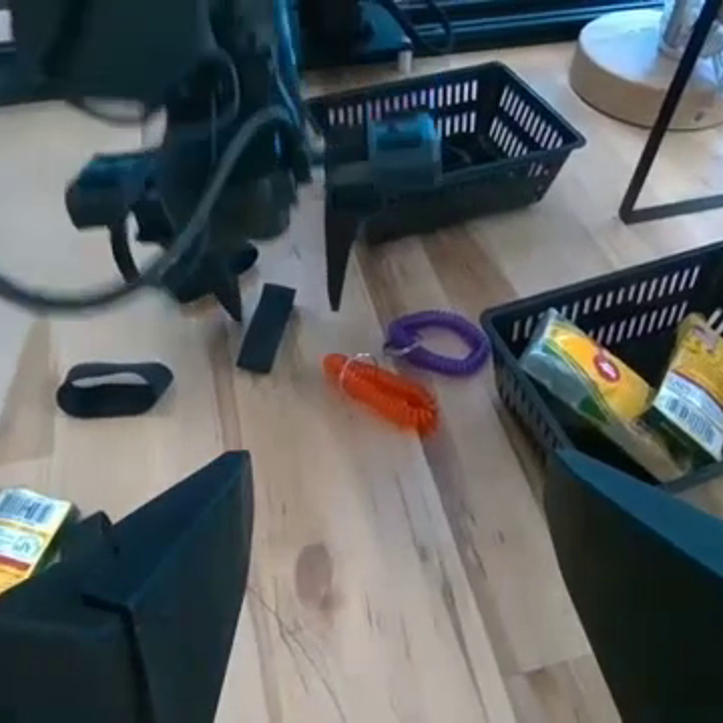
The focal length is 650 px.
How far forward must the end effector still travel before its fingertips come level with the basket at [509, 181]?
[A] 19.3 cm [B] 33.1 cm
[B]

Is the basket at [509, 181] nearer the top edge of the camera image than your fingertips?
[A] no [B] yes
[B]

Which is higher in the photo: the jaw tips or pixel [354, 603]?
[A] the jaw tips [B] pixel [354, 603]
[A]

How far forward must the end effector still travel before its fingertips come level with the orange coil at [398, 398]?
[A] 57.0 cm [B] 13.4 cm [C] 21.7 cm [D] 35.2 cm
[C]

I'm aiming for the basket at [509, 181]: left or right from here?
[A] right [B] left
[A]

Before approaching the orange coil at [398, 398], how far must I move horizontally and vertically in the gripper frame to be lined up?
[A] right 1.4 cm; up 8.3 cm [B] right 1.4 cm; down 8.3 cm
[B]

